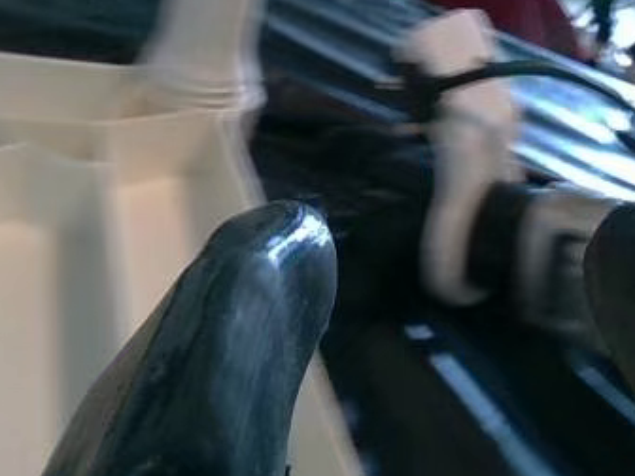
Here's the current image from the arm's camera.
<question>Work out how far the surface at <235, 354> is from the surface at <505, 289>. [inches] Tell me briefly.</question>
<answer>Approximately 9.6 inches.</answer>
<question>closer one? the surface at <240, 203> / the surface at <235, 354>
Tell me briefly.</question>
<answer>Closer: the surface at <235, 354></answer>
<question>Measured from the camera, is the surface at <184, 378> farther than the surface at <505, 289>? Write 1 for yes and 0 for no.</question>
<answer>0</answer>
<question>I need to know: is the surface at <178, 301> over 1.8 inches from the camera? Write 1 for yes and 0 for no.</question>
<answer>1</answer>
